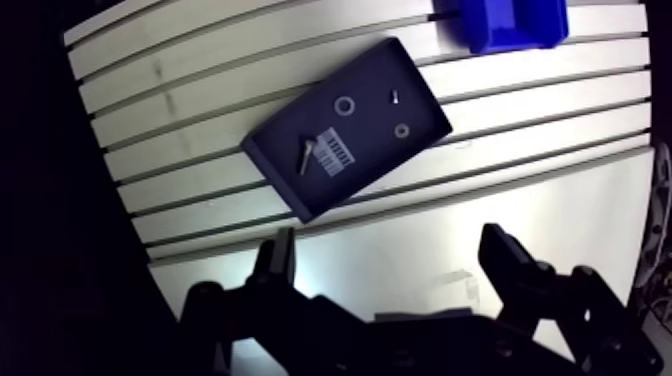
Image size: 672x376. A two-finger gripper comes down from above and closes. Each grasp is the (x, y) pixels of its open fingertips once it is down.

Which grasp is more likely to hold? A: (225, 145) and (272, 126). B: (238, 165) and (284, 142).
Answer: B

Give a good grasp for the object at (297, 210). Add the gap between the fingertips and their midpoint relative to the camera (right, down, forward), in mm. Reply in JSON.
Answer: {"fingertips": [[309, 77], [323, 97]], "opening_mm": 27, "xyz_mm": [-6, -117, 419]}

